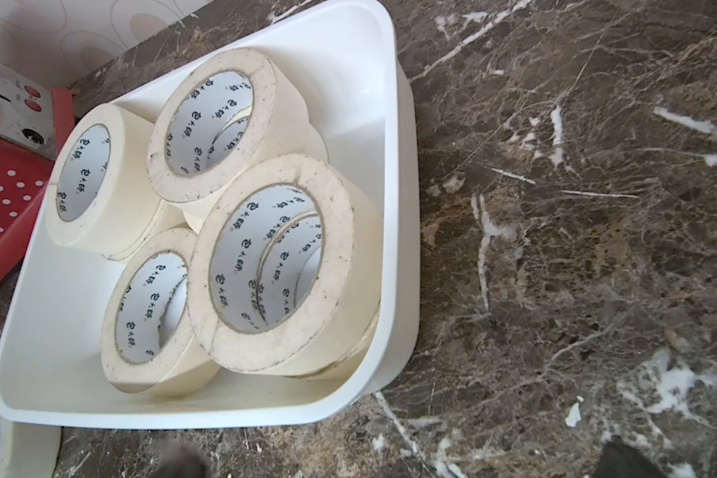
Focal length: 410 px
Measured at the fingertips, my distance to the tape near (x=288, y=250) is 20.4 cm.
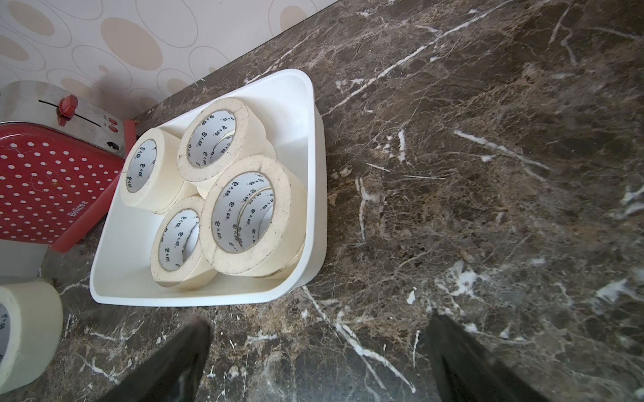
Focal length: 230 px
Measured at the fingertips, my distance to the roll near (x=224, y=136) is 30.7 cm.
